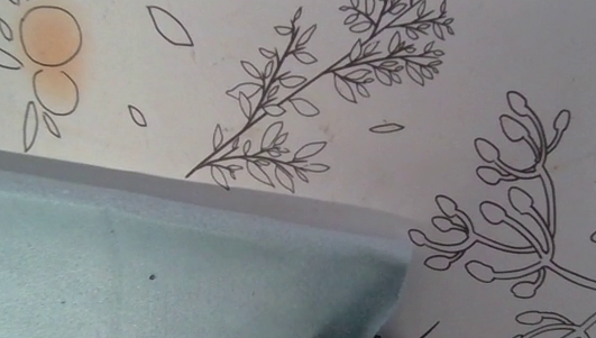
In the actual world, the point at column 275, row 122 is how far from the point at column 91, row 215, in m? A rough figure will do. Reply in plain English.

Straight-line distance, the point at column 275, row 122 to the point at column 91, row 215: 0.04 meters.

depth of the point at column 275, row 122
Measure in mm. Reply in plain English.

Relative to the camera, the point at column 275, row 122 sits at a depth of 89 millimeters.

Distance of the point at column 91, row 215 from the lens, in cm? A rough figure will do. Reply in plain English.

The estimated depth of the point at column 91, row 215 from the camera is 10 centimeters.

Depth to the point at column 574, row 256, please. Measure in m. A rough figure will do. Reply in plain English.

In camera coordinates, the point at column 574, row 256 has a depth of 0.08 meters.

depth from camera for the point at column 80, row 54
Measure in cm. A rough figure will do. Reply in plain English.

The estimated depth of the point at column 80, row 54 from the camera is 10 centimeters.

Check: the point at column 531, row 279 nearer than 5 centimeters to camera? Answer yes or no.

no

